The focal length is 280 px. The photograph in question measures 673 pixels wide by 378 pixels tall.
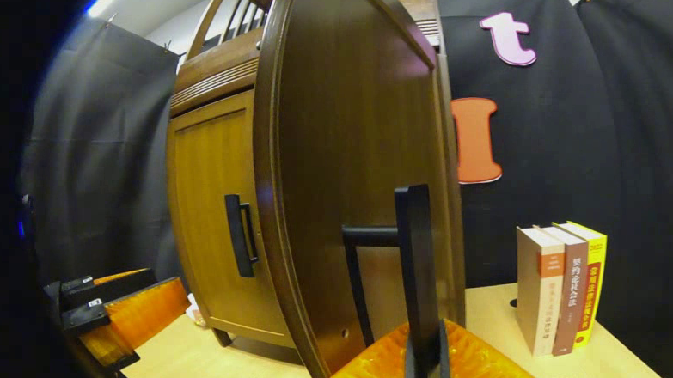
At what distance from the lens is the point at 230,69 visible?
47.9 cm

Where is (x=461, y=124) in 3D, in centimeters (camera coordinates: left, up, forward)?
(-38.4, 24.0, 78.7)

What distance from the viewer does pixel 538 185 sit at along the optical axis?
714 millimetres

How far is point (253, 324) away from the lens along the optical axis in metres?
0.499

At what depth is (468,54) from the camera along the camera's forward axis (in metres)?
0.783

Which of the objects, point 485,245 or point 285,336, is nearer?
point 285,336

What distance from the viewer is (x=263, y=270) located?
45.9 cm

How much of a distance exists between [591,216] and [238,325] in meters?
1.118

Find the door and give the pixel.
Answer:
(352,161)

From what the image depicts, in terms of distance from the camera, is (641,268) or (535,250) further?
(641,268)

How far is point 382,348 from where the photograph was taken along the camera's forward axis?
103 millimetres

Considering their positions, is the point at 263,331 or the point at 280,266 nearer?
the point at 280,266

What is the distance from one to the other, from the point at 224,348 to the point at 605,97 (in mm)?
1543

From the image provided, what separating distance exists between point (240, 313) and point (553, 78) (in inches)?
48.06

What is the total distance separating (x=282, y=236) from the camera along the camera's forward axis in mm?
118

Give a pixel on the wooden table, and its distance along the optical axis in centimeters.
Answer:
(609, 367), 19.1 centimeters

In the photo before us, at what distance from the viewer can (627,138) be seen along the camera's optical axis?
535mm

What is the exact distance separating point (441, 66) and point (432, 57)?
3.1 centimetres

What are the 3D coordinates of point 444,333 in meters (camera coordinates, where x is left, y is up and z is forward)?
(-0.046, -0.079, 0.107)
